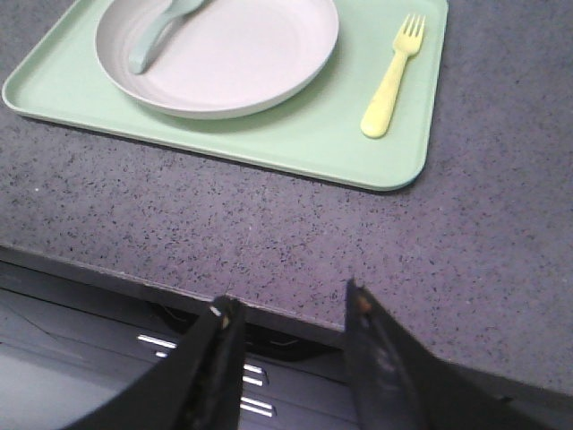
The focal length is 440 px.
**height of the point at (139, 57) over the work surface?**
Roughly 1.6 cm

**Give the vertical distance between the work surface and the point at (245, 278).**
Roughly 0.0 cm

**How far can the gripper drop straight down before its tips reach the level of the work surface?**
Roughly 17.0 cm

